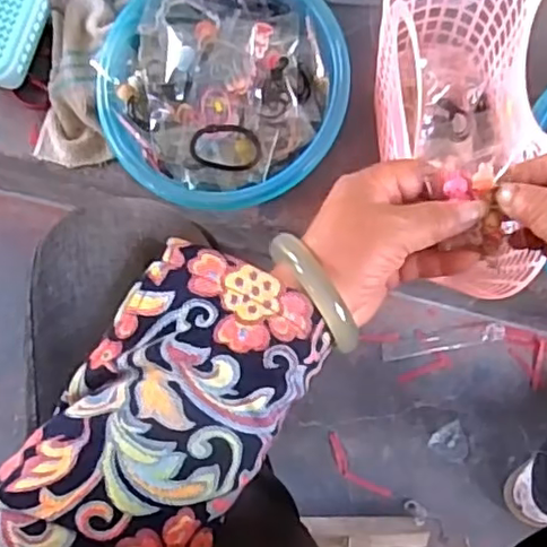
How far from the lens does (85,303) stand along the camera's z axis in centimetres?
37.2

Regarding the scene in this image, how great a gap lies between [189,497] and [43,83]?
0.534 meters

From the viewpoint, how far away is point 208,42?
0.631 metres

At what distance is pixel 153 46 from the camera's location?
0.642 metres

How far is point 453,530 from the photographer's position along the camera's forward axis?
781 mm

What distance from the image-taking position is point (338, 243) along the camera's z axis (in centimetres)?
35.8

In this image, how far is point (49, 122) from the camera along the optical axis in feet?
2.348

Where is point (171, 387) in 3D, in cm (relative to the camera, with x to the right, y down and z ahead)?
(-5.1, 5.7, 32.5)

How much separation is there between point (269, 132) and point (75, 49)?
209mm

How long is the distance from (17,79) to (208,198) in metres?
0.246

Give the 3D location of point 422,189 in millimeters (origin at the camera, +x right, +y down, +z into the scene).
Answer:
(83, -44, 393)

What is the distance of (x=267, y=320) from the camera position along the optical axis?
34.3 centimetres

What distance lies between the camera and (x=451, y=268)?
1.295 ft

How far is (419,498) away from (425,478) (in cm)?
2.6

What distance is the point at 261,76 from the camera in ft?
2.098

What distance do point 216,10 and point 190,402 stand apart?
1.436ft

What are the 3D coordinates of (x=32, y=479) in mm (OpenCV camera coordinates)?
(-113, 97, 301)

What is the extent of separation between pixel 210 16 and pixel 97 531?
495 mm
